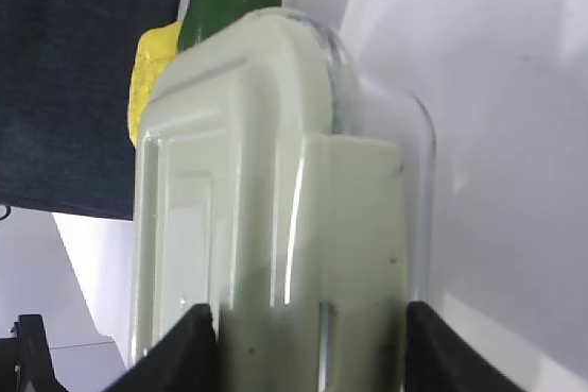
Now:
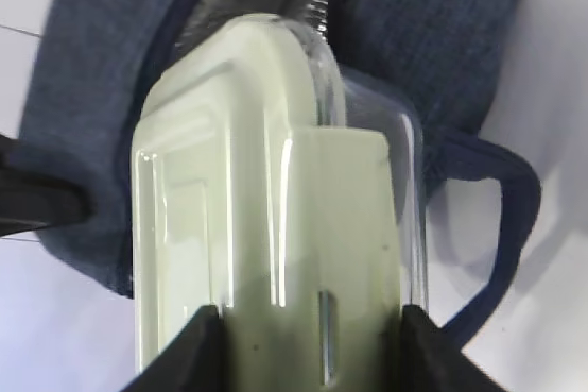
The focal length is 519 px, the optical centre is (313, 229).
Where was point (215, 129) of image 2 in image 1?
moved
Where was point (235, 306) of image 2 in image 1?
moved
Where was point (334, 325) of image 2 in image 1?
moved
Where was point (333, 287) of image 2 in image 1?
moved
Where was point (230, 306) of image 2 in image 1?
moved
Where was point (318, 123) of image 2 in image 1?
moved
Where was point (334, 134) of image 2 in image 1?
moved
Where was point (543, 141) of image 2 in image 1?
out of view
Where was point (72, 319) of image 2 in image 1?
out of view
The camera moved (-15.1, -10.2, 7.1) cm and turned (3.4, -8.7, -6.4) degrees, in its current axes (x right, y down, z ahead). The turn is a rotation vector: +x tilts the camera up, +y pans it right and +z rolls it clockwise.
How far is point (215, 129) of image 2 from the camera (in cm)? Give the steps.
Same point in image 1: it moved, so can't triangulate
Depth by eye ~ 10.6 cm
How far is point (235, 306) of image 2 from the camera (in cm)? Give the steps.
Same point in image 1: it moved, so can't triangulate
Depth by eye ~ 10.0 cm
